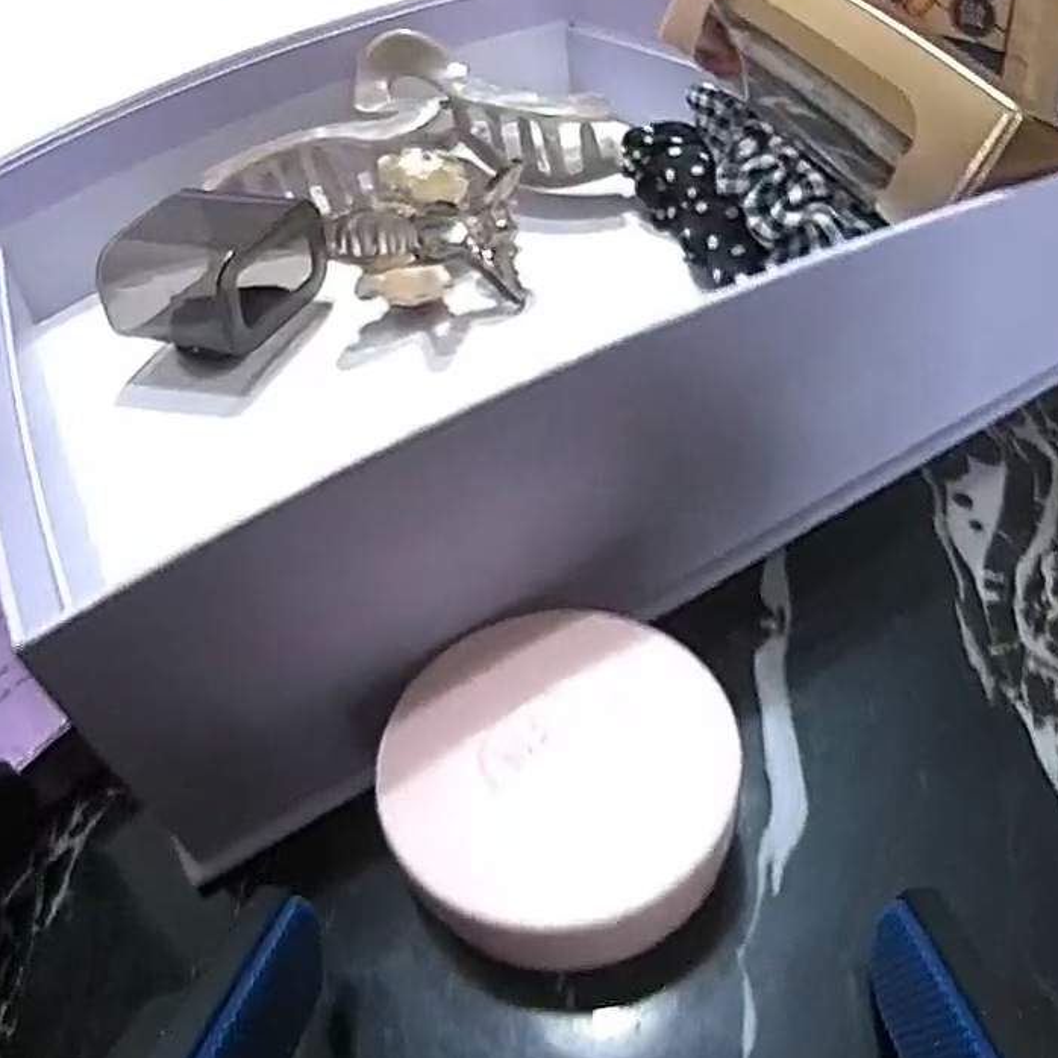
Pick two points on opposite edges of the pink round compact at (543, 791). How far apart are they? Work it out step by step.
Real size ≈ 4.8 cm
Edges: (376, 791), (740, 791)
Size in pixels = 740 − 376 = 364 px
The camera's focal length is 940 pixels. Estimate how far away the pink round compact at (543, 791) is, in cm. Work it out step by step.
Distance = focal length × real size / size in pixels = 940 × 4.8 / 364 = 12.4 cm
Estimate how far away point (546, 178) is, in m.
0.247
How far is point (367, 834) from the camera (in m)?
0.142
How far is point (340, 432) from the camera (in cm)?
19.9
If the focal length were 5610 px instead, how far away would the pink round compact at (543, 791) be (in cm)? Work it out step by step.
Distance = focal length × real size / size in pixels = 5610 × 4.8 / 364 = 74.0 cm
